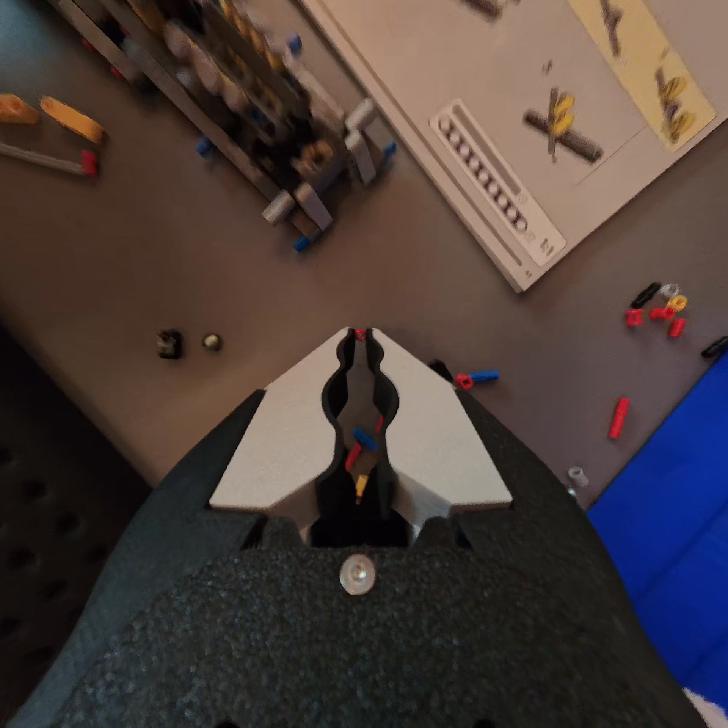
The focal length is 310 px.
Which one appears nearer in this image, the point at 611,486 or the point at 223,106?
the point at 223,106

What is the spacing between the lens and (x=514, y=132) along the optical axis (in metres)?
0.160

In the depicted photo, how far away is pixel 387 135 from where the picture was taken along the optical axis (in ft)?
0.520

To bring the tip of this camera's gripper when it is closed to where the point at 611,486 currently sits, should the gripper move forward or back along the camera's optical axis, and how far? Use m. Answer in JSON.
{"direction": "forward", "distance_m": 0.027}

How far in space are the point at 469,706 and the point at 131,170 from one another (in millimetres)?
224

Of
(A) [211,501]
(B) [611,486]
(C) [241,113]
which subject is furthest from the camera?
(B) [611,486]

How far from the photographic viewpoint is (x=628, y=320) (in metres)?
0.172

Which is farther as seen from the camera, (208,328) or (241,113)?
(208,328)

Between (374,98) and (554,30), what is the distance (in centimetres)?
9.8

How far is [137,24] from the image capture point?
0.140 meters

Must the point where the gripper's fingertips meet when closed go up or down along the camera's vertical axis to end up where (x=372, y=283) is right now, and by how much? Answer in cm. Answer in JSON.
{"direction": "up", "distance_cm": 2.9}

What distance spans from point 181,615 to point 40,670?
20.1 cm

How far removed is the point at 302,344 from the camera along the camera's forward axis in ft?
0.549

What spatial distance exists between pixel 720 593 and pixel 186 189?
0.286 m

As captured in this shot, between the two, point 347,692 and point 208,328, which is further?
point 208,328

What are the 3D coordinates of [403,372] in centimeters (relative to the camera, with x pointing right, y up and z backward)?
(1.3, -0.3, -10.3)

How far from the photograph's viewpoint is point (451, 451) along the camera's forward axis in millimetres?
75

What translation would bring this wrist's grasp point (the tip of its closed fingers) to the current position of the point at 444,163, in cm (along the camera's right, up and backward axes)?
(4.3, 8.9, -0.7)

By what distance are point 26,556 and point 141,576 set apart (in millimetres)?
162

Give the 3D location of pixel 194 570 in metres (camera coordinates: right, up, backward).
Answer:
(-0.030, -0.036, -0.054)

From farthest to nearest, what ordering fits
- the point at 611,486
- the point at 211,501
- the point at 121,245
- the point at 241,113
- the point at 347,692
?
the point at 611,486, the point at 121,245, the point at 241,113, the point at 211,501, the point at 347,692

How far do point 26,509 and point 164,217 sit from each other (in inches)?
6.11

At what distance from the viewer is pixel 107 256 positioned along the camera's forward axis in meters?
0.158

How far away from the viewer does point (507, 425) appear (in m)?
0.177

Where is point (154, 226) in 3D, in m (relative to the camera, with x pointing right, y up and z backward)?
(-0.108, 0.071, -0.157)

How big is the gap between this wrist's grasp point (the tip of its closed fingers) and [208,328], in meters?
0.084

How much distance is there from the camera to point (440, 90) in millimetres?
156
